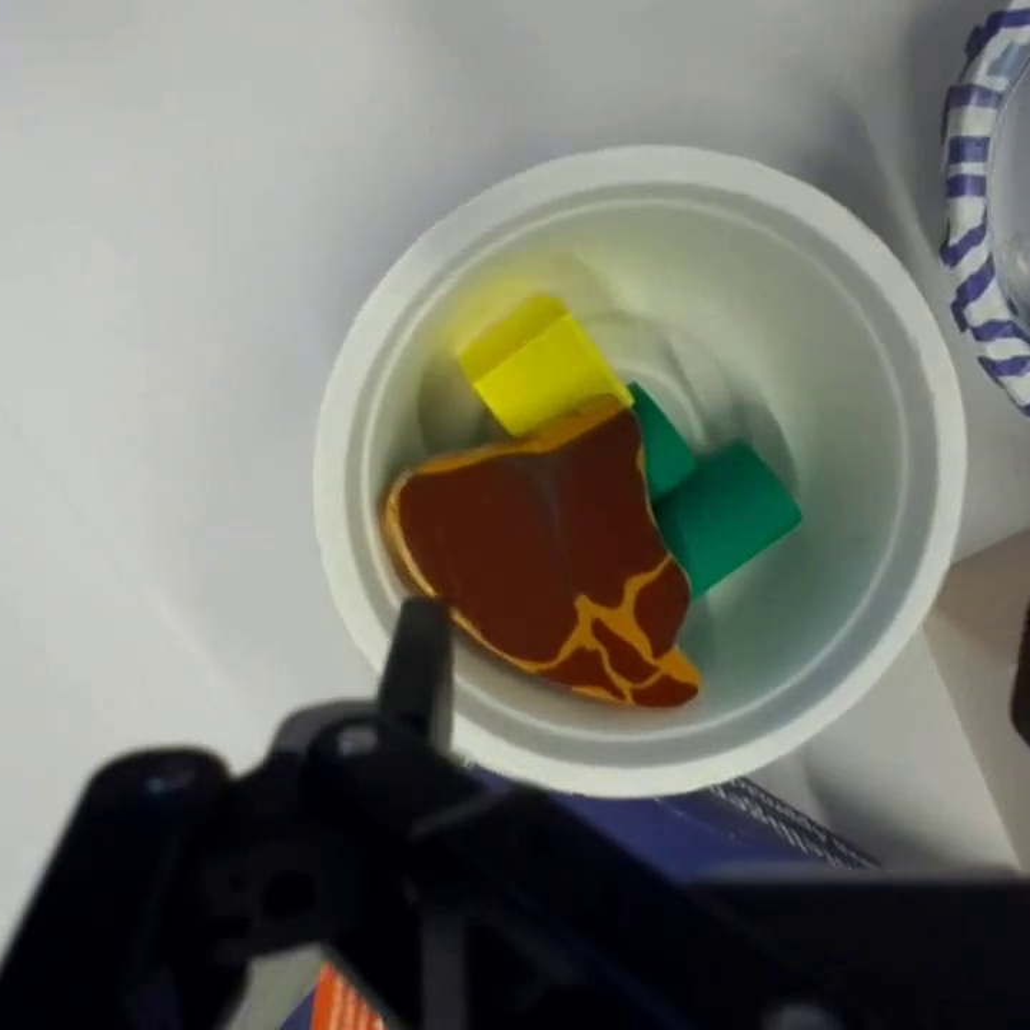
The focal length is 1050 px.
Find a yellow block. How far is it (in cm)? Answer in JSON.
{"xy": [535, 366], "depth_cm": 26.1}
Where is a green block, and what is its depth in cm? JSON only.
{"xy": [727, 512], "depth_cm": 28.3}
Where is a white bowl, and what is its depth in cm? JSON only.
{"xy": [746, 302], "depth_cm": 27.2}
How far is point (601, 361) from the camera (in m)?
0.263
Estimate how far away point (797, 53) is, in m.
0.284
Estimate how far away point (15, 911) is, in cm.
33.2
